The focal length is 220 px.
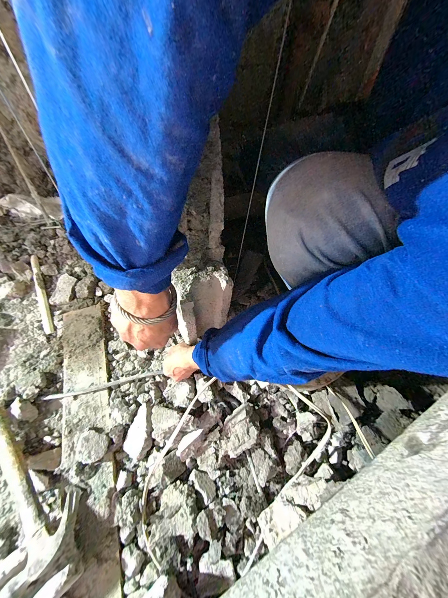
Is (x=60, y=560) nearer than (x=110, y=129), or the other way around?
(x=110, y=129)

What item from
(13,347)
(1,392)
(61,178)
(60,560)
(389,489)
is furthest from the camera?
(13,347)

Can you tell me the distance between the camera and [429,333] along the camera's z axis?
14.1 cm

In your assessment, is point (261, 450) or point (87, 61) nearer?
point (87, 61)

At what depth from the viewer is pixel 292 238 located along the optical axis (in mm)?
227

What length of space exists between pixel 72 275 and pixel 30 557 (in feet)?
2.045

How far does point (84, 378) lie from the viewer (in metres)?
0.542

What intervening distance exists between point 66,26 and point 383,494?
22.9 centimetres

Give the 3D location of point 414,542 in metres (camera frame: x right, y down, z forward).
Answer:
(0.059, 0.075, 0.069)

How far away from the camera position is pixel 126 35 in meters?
0.087

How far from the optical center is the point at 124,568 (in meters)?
0.380

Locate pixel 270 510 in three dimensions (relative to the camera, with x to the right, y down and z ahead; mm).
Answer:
(79, 361, 381)

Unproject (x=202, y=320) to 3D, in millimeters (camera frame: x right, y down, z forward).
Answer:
(-44, 46, 462)

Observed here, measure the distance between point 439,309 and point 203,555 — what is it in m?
0.531

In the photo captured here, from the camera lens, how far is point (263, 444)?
0.462 m

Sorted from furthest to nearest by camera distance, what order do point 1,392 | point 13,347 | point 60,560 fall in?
point 13,347 → point 1,392 → point 60,560

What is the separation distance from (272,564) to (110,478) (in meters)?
0.500

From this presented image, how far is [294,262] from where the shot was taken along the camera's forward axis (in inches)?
9.94

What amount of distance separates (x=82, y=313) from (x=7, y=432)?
29.2 centimetres

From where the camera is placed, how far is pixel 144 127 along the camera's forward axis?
10.5cm

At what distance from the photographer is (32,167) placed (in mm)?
816

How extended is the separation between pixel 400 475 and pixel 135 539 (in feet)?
1.744

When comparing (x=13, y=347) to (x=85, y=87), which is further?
(x=13, y=347)
